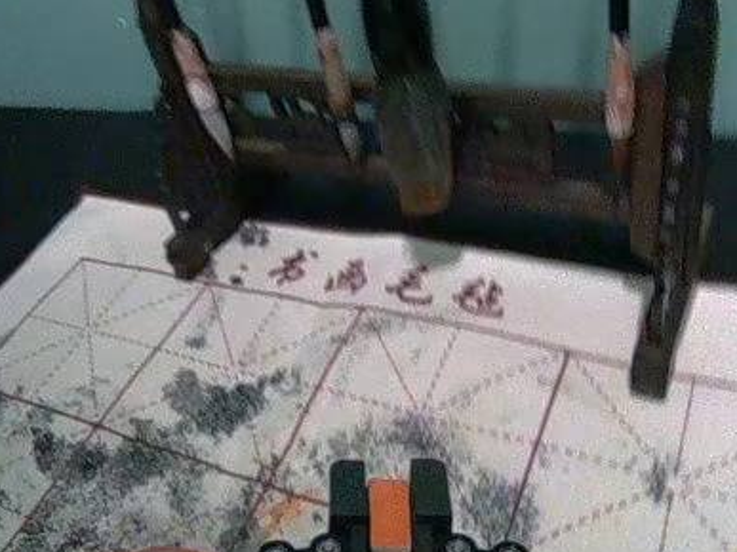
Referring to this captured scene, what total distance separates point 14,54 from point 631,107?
0.535 metres

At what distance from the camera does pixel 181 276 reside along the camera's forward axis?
42.1cm

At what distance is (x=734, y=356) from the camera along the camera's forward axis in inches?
12.02

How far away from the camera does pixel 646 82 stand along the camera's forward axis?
0.256 metres

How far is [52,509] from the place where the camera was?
33.1 cm

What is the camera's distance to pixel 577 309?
341 millimetres

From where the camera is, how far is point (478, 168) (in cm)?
32.8

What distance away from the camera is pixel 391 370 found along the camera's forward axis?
340mm

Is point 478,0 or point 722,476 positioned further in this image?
point 478,0

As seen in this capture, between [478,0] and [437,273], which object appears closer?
[437,273]

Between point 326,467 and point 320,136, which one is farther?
point 320,136

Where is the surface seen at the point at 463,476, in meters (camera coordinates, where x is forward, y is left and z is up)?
(0.296, -0.037, -0.078)

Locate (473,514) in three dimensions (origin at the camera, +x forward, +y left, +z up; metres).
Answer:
(0.285, -0.039, -0.089)

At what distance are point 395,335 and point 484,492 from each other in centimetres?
8.9

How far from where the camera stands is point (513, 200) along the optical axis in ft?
1.082

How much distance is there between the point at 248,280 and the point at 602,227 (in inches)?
7.37

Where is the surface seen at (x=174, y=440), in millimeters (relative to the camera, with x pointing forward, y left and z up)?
(342, 88, -75)

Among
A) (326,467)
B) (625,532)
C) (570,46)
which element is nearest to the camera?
(625,532)

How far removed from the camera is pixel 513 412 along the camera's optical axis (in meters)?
0.310

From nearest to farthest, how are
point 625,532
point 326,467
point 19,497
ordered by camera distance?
point 625,532 → point 326,467 → point 19,497

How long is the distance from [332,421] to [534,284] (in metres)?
0.115

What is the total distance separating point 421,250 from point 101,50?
0.328 m

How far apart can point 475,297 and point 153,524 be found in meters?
0.174
